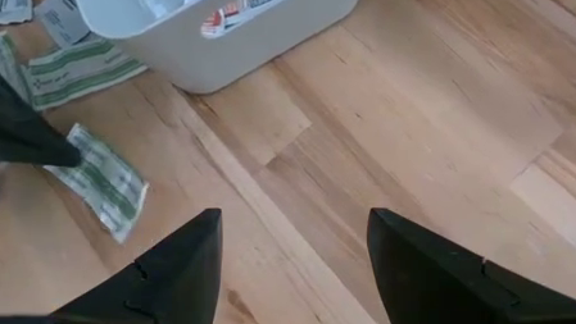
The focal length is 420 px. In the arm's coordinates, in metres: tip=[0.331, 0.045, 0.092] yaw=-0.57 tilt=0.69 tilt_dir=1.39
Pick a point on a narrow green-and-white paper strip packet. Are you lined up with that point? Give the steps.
Narrow green-and-white paper strip packet: pixel (107, 182)
Spot straight below the gripper: (345, 243)
Gap right in the image: about -0.133 m
Gap up in the image: about 0.035 m
Image right, in the arm's axes = (cos(yaw), sin(yaw)) = (cos(-0.57), sin(-0.57)) = (0.842, -0.540)
Image up, in the arm's axes = (-sin(yaw), cos(yaw)) = (0.540, 0.842)
Move = gap right * image right + gap up * image up = -0.133 * (0.842, -0.540) + 0.035 * (0.540, 0.842) = (-0.093, 0.101) m
Goal = tip + move = (0.331, 0.045) + (-0.093, 0.101) = (0.238, 0.146) m
Length of the move = sqrt((-0.093)^2 + 0.101^2) = 0.137 m
Lined up (within 0.02 m)? 0.137 >= 0.02, so no
